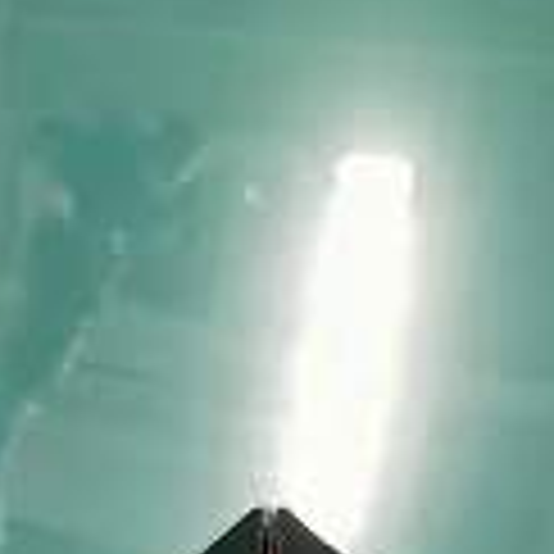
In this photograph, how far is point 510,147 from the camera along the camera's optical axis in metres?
0.383

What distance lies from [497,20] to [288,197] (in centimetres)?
9.9

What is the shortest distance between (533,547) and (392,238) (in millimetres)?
126

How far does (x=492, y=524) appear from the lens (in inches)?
15.20

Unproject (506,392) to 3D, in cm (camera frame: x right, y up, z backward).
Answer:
(8.4, -4.3, -38.4)

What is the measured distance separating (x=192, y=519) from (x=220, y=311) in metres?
0.091

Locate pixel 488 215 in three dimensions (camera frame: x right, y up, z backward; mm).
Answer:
(76, 22, -386)

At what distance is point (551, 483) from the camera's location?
378 millimetres

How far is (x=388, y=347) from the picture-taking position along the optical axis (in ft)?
1.315

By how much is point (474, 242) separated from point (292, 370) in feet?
0.284

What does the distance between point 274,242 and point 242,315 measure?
32mm

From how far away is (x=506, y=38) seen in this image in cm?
38.4

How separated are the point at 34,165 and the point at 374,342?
174 millimetres

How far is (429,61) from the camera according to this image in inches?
15.53

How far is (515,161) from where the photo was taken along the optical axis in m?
0.382

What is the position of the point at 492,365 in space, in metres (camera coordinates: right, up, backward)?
(0.079, -0.033, -0.386)

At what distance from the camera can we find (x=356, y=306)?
1.331 feet

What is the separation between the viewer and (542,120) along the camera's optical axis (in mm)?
379
